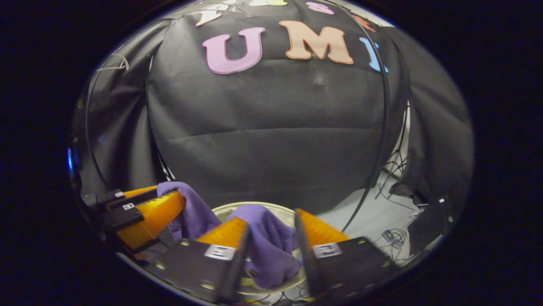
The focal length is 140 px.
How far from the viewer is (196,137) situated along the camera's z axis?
1.740 ft

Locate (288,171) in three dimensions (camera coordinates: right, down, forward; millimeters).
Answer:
(75, 81, 641)

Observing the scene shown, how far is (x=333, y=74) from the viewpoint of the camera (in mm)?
439

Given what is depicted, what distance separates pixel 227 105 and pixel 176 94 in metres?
0.270

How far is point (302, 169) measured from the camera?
2.111 feet

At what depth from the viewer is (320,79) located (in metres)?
0.454

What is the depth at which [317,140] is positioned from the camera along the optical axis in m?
0.577

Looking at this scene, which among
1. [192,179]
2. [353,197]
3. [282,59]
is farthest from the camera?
[353,197]

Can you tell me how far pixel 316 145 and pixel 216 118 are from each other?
17.84 inches

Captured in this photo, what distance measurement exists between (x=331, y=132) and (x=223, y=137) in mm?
475

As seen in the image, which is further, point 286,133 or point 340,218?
point 340,218

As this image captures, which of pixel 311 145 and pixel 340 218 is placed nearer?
pixel 311 145

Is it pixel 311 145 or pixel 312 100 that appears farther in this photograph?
pixel 311 145

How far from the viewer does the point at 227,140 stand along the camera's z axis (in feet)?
1.801

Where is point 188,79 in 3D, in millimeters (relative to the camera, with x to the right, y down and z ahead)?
(-368, -383, 421)

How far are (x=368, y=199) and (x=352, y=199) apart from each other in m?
0.177

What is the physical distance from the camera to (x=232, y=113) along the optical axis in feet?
1.652

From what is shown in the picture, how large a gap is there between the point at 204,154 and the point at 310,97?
0.542 metres

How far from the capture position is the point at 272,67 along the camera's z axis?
43.1 centimetres

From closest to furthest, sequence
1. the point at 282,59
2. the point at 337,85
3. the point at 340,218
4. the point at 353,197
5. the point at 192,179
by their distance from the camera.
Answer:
1. the point at 282,59
2. the point at 337,85
3. the point at 192,179
4. the point at 340,218
5. the point at 353,197

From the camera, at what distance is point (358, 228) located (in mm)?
818

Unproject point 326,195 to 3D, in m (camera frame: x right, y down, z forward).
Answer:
(0.341, 0.284, 0.790)

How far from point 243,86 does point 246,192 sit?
1.883ft
